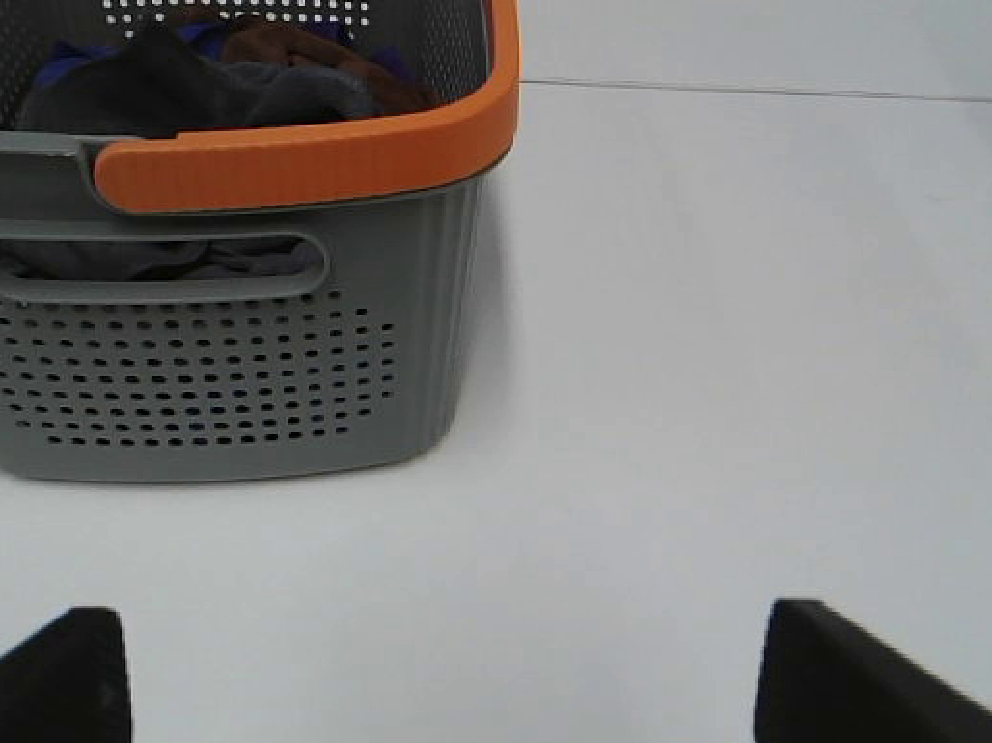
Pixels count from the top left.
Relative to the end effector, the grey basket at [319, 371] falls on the left.
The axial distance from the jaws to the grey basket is 10 inches.
